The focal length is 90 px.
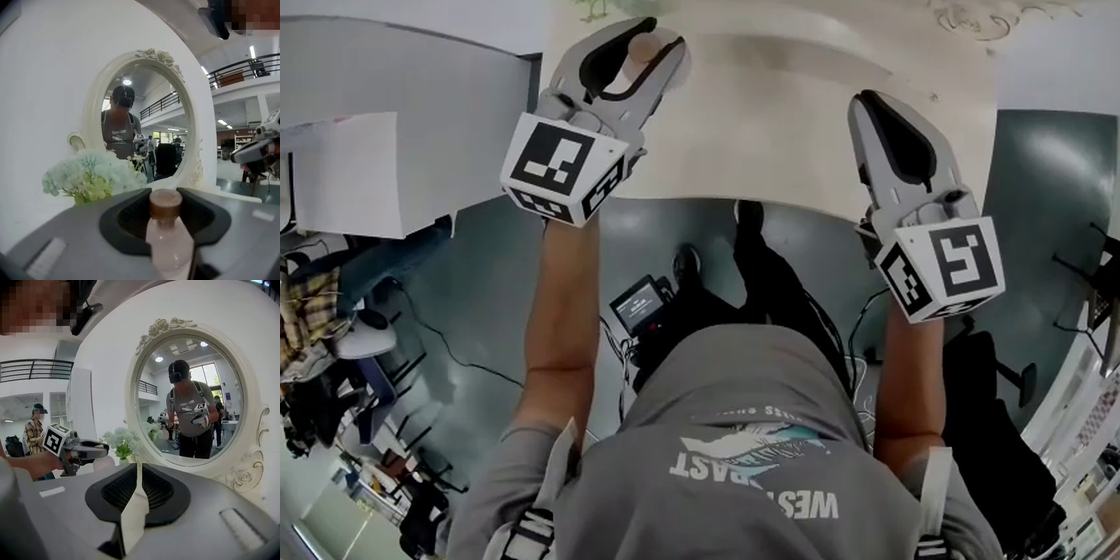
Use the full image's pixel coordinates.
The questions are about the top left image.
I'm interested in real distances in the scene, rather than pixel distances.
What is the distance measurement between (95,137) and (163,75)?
41.2cm

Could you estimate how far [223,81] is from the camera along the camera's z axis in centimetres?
185.3

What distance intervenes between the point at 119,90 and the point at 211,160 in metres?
0.877

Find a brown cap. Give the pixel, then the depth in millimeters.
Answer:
(166, 205), 70 millimeters

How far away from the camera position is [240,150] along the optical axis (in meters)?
0.118

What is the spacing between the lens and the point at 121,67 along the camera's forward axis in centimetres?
27.0

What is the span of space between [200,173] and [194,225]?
52.9 cm

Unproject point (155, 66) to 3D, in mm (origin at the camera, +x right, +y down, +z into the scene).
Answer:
(54, -339, 350)

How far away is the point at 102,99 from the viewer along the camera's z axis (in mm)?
255

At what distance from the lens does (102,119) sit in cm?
26.1

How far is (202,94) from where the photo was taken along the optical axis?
623 mm

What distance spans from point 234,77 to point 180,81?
3.249 m

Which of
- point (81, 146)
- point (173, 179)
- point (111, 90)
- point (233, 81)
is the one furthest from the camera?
point (233, 81)

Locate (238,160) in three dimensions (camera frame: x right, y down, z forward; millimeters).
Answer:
(207, 43, 118)

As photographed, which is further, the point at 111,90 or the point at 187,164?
the point at 187,164

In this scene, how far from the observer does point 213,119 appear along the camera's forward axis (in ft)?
2.528

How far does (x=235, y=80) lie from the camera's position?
4.951 ft

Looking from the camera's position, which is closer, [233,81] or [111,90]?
[111,90]
